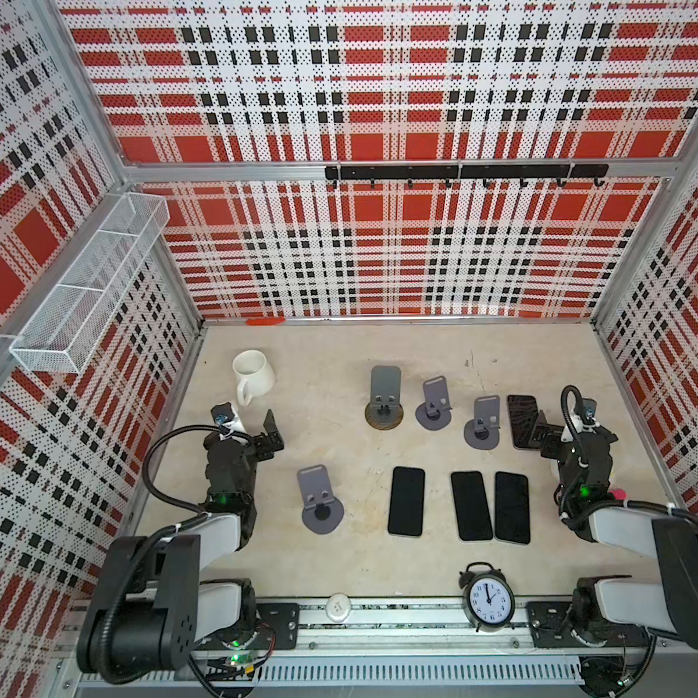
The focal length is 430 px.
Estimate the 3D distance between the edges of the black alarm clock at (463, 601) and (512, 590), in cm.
9.2
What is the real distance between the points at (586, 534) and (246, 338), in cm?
94.7
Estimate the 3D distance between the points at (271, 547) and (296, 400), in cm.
35.2
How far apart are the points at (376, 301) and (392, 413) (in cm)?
39.6
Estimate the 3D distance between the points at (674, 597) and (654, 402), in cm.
69.3
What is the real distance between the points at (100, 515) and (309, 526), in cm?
41.9
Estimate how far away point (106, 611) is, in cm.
42.3
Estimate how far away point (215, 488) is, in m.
0.68
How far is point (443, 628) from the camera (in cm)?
75.9
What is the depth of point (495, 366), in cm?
112.8
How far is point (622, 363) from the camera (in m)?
1.18
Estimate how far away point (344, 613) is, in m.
0.76
